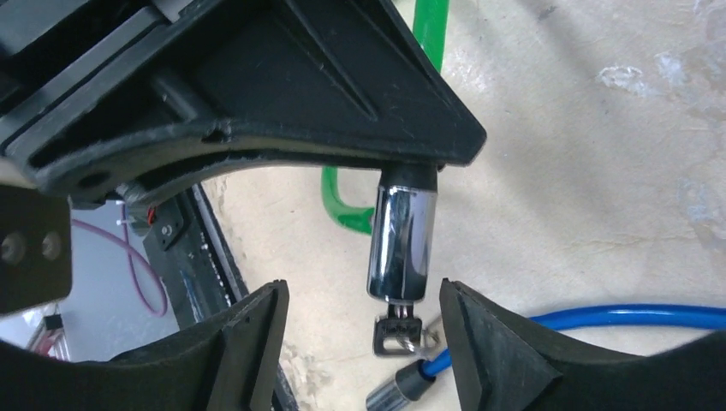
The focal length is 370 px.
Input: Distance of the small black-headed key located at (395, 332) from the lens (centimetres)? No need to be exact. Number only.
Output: 13
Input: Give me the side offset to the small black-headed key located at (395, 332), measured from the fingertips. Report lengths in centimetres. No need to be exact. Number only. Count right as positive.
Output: 1
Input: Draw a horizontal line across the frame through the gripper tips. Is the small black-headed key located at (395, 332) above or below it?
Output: below
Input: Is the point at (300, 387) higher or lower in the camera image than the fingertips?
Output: lower
